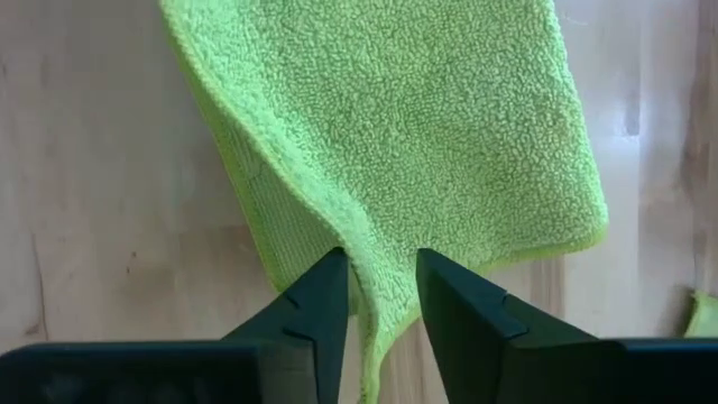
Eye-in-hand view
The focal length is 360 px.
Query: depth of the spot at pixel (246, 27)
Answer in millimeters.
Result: The camera is 130 millimeters from the spot at pixel (246, 27).
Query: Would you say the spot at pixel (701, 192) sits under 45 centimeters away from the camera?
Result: yes
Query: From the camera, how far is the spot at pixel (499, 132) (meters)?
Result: 0.144 meters, roughly.
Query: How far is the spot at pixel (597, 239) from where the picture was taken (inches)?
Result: I'd estimate 5.9 inches.
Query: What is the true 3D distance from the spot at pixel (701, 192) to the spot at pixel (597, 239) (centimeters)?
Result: Around 9.0 centimeters, point to point.
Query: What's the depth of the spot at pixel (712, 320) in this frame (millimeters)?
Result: 192 millimeters from the camera.
